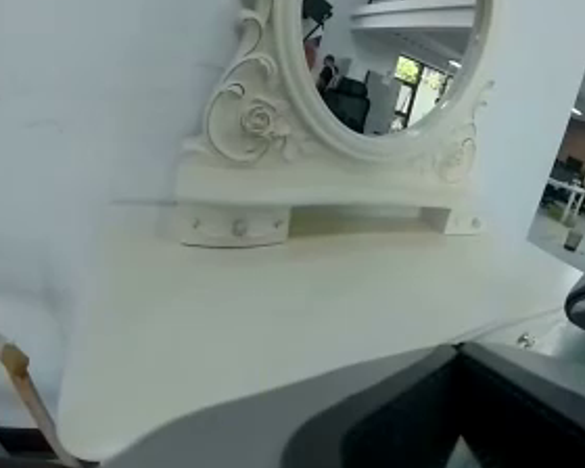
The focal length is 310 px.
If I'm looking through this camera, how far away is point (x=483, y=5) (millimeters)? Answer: 564
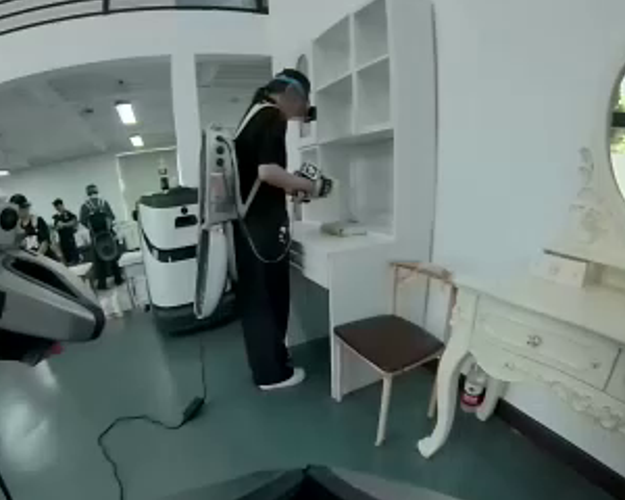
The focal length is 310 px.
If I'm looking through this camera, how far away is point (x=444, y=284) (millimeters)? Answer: 1541
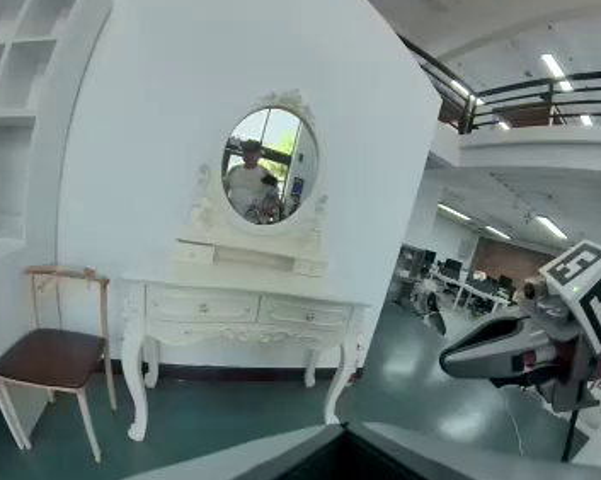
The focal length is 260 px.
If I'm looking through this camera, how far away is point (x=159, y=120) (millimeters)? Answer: 1145
